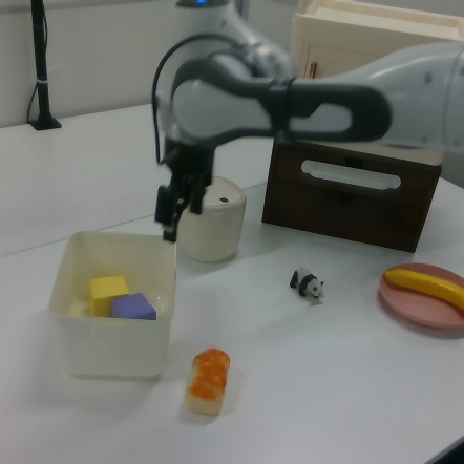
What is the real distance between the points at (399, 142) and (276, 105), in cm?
13.4
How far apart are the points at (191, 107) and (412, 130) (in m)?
0.238
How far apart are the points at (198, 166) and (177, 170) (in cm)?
3.0
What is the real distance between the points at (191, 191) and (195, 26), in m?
0.244
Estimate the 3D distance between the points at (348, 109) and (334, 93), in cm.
2.1
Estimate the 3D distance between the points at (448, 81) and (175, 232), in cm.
46.2
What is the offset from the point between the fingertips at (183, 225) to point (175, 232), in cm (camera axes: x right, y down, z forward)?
-0.8, 1.3, -5.2
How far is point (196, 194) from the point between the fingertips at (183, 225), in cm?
5.4
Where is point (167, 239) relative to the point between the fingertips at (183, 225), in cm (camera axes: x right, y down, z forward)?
-2.1, 2.4, -4.5
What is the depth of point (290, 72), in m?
0.783
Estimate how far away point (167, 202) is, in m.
0.903
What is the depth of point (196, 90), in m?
0.704
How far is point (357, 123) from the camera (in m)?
0.647
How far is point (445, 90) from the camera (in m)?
0.619
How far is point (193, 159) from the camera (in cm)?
89.1
